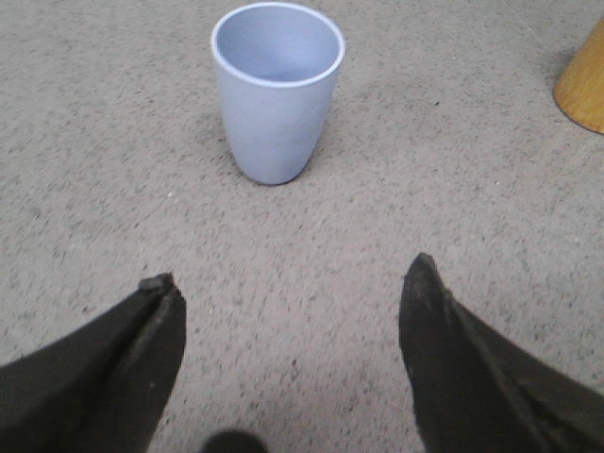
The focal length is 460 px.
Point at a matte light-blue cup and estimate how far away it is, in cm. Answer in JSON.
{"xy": [277, 52], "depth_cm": 31.7}
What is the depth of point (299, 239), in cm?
32.0
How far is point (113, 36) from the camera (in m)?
0.43
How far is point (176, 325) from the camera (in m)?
0.10
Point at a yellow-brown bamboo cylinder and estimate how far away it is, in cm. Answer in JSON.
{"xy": [579, 87], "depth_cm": 39.8}
